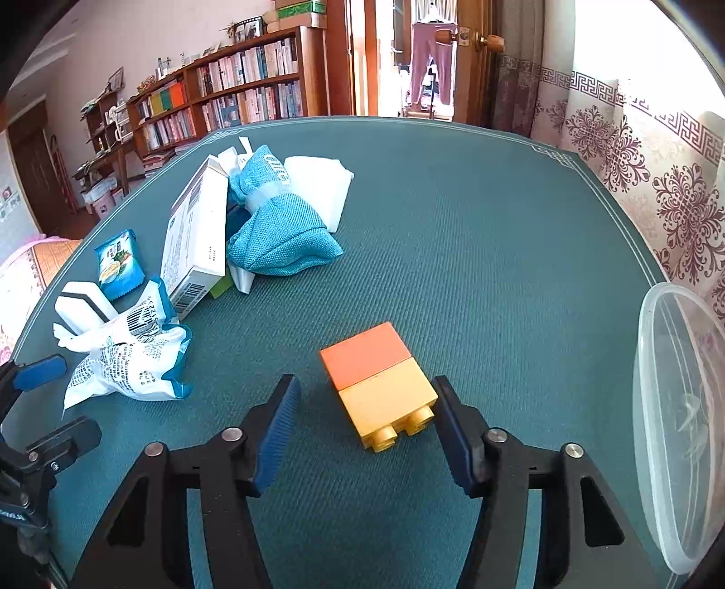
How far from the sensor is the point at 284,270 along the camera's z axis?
0.17 meters

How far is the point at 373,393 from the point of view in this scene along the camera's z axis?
97 mm

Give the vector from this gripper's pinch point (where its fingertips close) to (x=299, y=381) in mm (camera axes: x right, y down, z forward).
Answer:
(-33, 0, 4)

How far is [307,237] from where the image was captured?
0.509 feet

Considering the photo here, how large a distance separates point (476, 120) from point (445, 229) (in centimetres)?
73.7

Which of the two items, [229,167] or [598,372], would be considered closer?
[598,372]

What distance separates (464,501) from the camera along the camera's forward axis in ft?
0.30

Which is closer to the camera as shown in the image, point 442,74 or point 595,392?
point 595,392

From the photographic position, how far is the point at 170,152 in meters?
1.43

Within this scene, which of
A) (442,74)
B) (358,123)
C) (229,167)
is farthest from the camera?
(442,74)

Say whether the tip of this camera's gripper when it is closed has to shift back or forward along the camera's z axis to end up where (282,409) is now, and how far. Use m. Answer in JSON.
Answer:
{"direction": "back", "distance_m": 0.034}

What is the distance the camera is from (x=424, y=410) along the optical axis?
0.10 meters

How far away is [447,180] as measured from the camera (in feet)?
0.83

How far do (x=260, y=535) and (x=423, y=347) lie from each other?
123 millimetres

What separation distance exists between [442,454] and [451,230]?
15.9cm

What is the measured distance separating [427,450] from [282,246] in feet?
0.42

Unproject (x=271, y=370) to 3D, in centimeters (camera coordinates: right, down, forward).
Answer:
(-4.8, 3.3, 13.7)

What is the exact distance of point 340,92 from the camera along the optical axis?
114.1 centimetres

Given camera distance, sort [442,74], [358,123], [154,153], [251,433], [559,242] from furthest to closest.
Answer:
1. [442,74]
2. [154,153]
3. [358,123]
4. [559,242]
5. [251,433]

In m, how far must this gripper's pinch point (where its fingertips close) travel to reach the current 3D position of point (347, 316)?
0.04

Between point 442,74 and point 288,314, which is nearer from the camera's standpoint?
point 288,314

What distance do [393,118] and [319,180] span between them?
355 mm

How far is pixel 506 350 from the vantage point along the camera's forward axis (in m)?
0.14

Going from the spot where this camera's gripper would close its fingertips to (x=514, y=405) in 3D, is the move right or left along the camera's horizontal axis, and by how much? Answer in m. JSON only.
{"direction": "right", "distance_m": 0.073}

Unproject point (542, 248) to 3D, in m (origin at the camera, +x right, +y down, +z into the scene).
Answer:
(0.144, -0.047, 0.188)

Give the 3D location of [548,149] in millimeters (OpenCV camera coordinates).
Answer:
(327, -279, 354)

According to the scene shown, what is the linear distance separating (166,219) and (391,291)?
273 mm
